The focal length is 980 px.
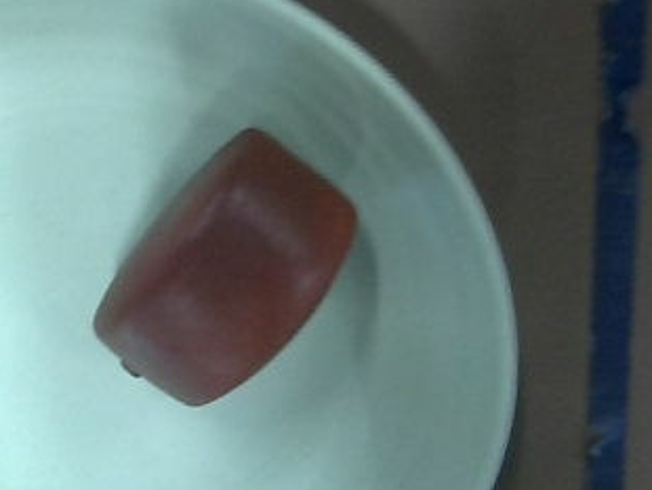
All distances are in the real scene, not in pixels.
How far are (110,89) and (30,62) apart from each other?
1.8cm

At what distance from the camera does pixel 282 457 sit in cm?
24.5

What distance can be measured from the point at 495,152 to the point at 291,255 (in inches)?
2.37

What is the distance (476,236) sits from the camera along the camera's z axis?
0.692ft

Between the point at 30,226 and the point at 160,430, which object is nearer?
the point at 30,226

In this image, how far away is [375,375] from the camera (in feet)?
0.766

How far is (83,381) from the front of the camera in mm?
237

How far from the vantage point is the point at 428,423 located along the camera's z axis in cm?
23.3

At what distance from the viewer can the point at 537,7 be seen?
20.9cm

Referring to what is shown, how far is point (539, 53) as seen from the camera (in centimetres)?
21.2

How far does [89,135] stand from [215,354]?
0.061 meters

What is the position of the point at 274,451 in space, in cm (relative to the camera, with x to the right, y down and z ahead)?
(-1.3, 5.1, 24.5)

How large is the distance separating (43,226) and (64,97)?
0.032 meters

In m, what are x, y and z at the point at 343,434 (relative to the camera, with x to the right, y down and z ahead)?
(0.004, 0.046, 0.241)

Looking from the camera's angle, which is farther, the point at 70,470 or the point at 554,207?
the point at 70,470

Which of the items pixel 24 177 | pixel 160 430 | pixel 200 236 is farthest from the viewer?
pixel 160 430

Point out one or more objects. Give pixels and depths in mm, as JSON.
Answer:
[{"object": "bun", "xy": [228, 268], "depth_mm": 185}]

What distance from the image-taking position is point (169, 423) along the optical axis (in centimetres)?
24.2
